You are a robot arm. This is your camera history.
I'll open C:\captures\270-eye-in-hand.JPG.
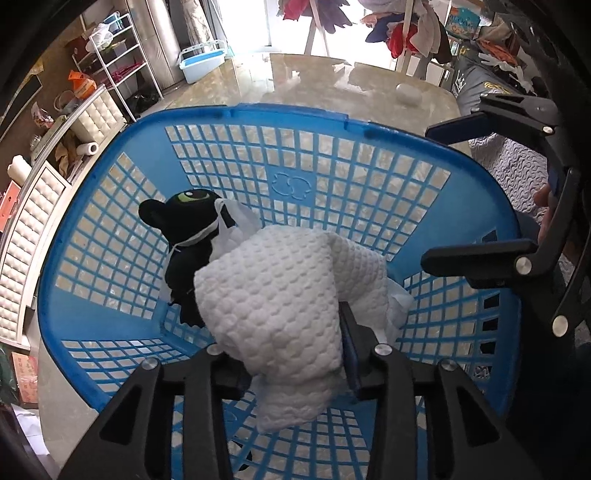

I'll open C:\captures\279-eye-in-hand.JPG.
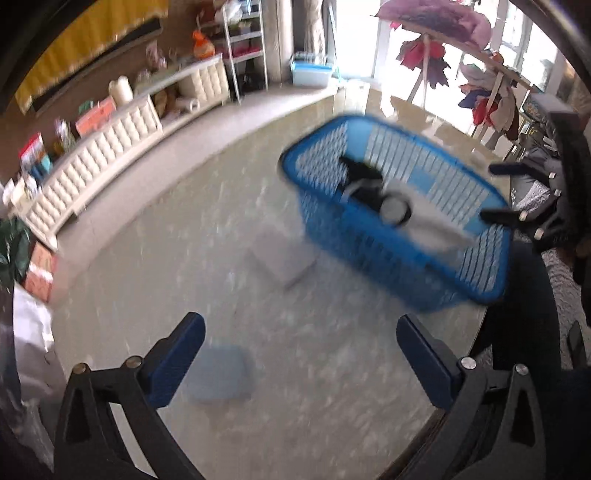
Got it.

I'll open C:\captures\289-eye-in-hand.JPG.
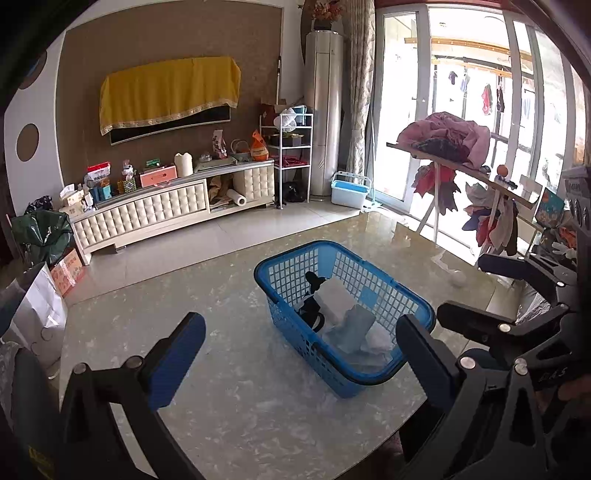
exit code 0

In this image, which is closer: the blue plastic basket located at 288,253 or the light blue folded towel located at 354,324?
light blue folded towel
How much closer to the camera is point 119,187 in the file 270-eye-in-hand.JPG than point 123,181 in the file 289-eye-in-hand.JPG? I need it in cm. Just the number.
101.7
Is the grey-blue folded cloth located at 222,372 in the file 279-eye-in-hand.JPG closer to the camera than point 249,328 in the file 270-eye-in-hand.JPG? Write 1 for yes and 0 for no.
0
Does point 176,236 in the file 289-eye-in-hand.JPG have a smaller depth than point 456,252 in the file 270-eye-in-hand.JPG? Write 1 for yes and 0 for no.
0
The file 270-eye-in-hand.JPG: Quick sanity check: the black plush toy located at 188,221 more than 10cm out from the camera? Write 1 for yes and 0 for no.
1
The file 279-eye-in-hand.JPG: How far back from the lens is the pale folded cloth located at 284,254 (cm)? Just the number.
31.4
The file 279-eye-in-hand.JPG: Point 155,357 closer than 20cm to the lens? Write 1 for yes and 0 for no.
1
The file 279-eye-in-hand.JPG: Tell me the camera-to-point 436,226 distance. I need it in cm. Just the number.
22.3
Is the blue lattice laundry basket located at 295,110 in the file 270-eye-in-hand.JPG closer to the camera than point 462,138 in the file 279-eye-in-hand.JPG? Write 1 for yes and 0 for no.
1
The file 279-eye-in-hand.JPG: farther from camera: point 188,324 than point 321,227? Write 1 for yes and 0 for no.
0
